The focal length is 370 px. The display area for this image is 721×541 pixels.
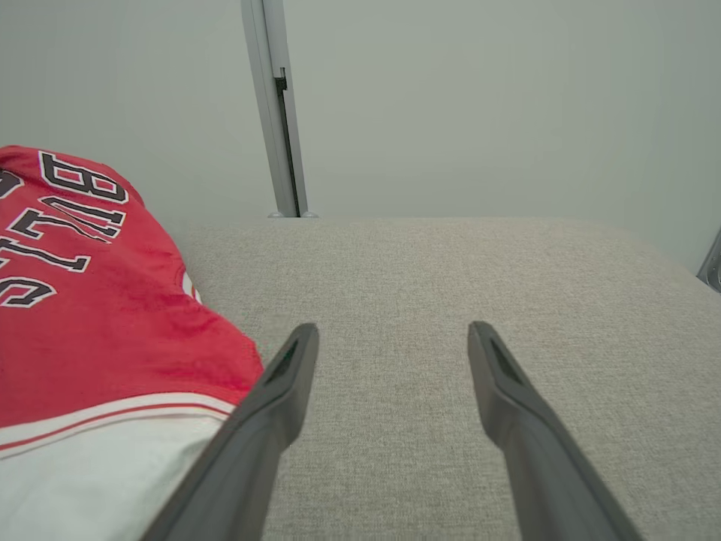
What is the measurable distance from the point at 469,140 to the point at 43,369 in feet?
2.385

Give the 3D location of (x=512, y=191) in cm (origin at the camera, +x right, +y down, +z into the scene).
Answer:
(32.3, -16.8, 78.2)

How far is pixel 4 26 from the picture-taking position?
0.670 metres

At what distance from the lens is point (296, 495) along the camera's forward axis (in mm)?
168

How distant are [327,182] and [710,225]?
880mm

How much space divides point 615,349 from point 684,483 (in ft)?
0.314

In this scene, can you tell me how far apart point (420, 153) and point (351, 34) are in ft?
0.771

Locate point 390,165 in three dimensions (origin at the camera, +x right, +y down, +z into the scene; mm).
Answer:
(61, -211, 769)

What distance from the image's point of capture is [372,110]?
71.8 cm

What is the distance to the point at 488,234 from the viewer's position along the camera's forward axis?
0.416 metres

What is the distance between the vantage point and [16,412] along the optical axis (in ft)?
0.589

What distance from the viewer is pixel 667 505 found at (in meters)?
0.151

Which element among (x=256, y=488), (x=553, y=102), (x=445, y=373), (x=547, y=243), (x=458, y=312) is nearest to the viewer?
(x=256, y=488)

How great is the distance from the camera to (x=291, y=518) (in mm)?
159

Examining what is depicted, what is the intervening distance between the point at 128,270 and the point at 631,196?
91.9 cm

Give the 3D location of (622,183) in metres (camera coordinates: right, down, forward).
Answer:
(0.557, -0.186, 0.759)

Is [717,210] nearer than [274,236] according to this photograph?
No

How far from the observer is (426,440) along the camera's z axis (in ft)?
0.612

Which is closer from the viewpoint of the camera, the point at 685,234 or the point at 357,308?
the point at 357,308

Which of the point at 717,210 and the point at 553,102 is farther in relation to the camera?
the point at 717,210

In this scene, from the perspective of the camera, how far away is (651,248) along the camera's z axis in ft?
1.290

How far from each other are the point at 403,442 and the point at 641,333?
0.202 m

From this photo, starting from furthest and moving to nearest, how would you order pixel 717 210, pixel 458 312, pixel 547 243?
pixel 717 210, pixel 547 243, pixel 458 312
